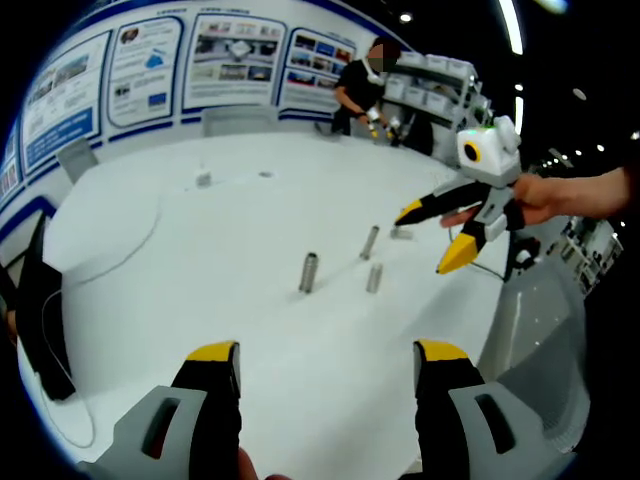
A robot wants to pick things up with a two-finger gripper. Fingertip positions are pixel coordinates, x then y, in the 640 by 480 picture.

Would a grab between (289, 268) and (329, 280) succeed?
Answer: Yes

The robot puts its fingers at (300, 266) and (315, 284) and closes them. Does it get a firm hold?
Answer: Yes

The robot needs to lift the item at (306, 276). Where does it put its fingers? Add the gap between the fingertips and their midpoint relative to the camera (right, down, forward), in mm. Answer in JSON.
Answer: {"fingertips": [[300, 266], [315, 285]], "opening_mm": 33, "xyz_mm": [-18, 36, 246]}

